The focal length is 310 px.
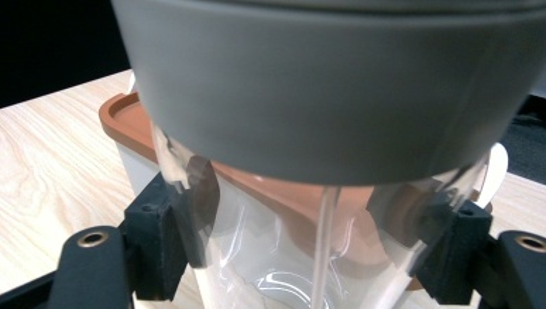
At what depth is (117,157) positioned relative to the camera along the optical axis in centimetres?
34.2

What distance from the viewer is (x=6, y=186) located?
0.965 feet

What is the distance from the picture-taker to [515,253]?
0.063 m

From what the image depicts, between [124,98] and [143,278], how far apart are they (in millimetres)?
211

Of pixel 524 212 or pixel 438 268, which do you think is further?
pixel 524 212

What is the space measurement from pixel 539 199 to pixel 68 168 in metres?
0.504

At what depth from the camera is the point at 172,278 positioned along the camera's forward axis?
77mm

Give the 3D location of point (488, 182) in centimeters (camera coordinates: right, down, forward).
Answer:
(10.9, 1.4, 15.7)

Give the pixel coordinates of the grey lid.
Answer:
(332,74)

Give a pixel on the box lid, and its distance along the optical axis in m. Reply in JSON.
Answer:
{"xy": [123, 119], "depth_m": 0.235}

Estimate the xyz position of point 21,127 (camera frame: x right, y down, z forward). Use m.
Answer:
(-0.322, -0.034, 0.379)

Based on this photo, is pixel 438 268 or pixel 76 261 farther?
pixel 438 268

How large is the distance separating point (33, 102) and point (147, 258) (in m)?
0.493

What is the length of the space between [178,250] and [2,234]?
26.9cm

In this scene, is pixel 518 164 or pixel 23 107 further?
pixel 518 164

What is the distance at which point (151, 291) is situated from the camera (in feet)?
0.242

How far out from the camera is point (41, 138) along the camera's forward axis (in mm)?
361

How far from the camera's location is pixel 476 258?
73 millimetres

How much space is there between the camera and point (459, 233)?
0.242ft

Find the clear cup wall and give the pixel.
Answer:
(275,257)
